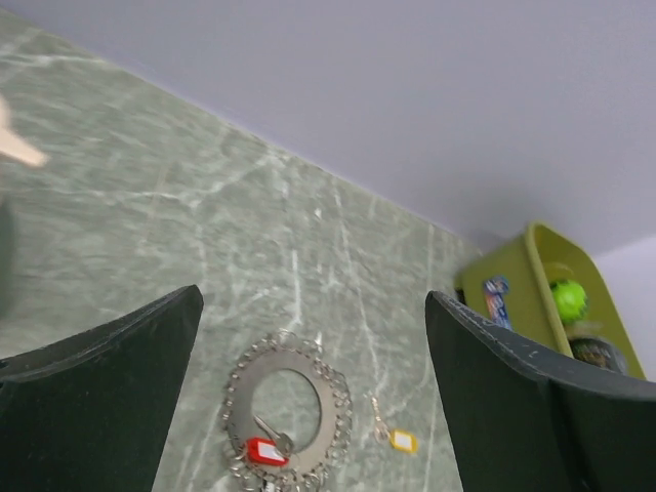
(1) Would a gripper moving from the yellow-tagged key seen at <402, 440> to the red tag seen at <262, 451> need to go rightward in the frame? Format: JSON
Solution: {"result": "no"}
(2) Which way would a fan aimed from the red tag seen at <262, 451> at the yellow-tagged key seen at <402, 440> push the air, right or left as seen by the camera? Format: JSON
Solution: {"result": "right"}
